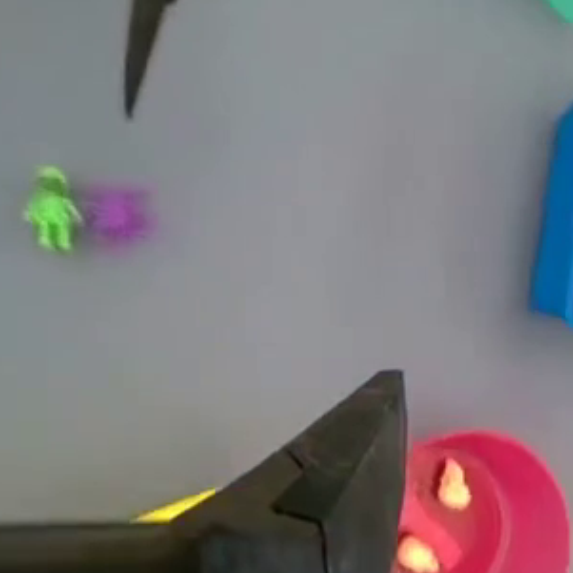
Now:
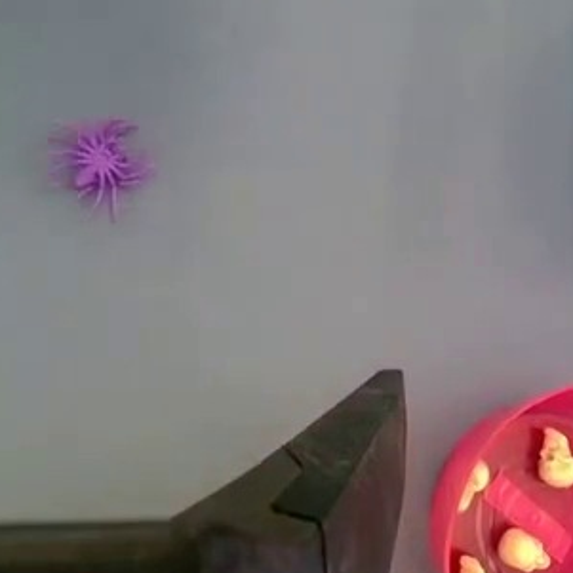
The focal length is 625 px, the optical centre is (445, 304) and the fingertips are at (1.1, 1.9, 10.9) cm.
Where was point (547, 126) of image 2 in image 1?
[484, 214]
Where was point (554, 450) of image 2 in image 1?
[451, 478]
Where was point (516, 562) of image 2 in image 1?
[410, 564]
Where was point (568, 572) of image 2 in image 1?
out of view
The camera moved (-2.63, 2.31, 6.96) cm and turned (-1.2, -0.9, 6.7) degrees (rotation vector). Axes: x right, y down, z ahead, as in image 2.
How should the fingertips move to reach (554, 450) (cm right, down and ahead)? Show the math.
In image 1: (451, 478)
Lens distortion: small
Without the rotation = (451, 478) rotated by (1.2, 0.9, -6.7) degrees = (480, 462)
Parallax in x = 480 - 554 = -74 px
Pixels from centre = 480 - 445 = 35 px
Depth = (focal length · move right - pixels from centre · move ahead) / parallax = (625 · (-2.63) - 35 · 6.96) / (-74) = (-1643.75 - 243.6) / (-74) = -1887.35 / (-74) = 25.5 cm
Right of the camera = (x - centre x) · depth / focal length = (554 - 445) · 25.5 / 625 = 4.4 cm
Down from the camera = (y - centre y) · depth / focal length = (450 - 304) · 25.5 / 625 = 6.0 cm
From the fingertips = (right, down, depth) - fingertips = (4.4, 6.0, 25.5) - (1.1, 1.9, 10.9) = (3.3, 4.1, 14.6) cm
Between the fingers? no
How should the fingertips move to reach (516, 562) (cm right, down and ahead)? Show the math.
In image 1: (410, 564)
Lens distortion: small
Without the rotation = (410, 564) rotated by (1.2, 0.9, -6.7) degrees = (450, 550)
Parallax in x = 450 - 516 = -66 px
Pixels from centre = 450 - 445 = 5 px
Depth = (focal length · move right - pixels from centre · move ahead) / parallax = (625 · (-2.63) - 5 · 6.96) / (-66) = (-1643.75 - 34.8) / (-66) = -1678.55 / (-66) = 25.4 cm
Right of the camera = (x - centre x) · depth / focal length = (516 - 445) · 25.4 / 625 = 2.9 cm
Down from the camera = (y - centre y) · depth / focal length = (562 - 304) · 25.4 / 625 = 10.5 cm
From the fingertips = (right, down, depth) - fingertips = (2.9, 10.5, 25.4) - (1.1, 1.9, 10.9) = (1.8, 8.6, 14.5) cm
Between the fingers? no
